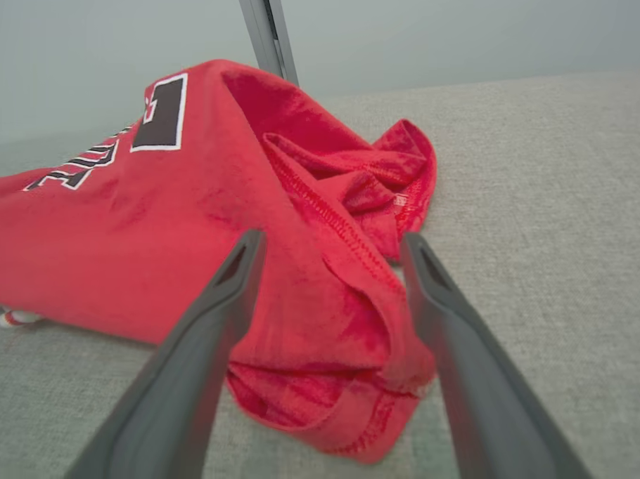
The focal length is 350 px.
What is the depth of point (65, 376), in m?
0.150
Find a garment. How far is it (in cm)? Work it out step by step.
Location: (86, 242)
Edge pixels: (148, 341), (255, 68)
Apparent size = sqrt((255 - 148)^2 + (341 - 68)^2) = 293 px
Physical size: about 13.5 cm
Distance from the camera = focal length * physical size / apparent size = 350 * 13.5 / 293 = 16.1 cm
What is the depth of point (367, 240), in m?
0.141
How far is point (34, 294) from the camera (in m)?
0.157
